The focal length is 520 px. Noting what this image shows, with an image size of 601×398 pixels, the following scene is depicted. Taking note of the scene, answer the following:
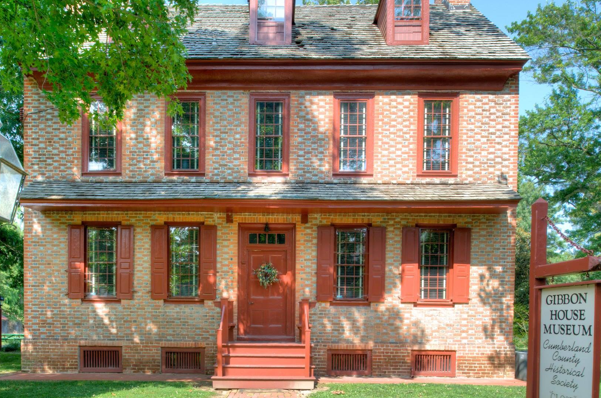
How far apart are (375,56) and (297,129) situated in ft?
8.05

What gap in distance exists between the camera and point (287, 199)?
11.2 m

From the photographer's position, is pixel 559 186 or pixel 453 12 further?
pixel 559 186

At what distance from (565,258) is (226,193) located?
31.6 metres

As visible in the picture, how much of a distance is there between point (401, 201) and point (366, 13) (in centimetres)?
629

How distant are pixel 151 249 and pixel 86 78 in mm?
4471

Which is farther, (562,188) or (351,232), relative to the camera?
(562,188)

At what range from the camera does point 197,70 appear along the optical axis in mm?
11876

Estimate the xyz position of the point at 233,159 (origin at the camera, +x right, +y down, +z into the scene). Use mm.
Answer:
(-1568, -921, 12072)

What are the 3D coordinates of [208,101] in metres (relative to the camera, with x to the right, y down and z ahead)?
(-2.19, -2.30, 12.09)

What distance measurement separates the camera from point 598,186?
19420 millimetres

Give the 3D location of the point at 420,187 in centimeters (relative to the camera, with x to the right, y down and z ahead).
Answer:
(274, -26, 1198)

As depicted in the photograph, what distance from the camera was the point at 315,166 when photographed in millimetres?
12134

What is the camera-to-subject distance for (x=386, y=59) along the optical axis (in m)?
11.9

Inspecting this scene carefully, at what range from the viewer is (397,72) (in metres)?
12.1

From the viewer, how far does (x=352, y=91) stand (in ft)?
40.2

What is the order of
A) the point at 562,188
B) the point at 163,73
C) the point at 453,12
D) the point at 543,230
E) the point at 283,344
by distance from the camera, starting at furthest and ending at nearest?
the point at 562,188, the point at 453,12, the point at 283,344, the point at 163,73, the point at 543,230

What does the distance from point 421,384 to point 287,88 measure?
23.6ft

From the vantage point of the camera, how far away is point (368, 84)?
12275 millimetres

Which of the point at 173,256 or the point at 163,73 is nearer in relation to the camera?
the point at 163,73

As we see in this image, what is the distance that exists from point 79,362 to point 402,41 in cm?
1087

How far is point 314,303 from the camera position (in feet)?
39.4

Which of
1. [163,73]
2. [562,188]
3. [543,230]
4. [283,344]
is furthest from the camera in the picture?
[562,188]
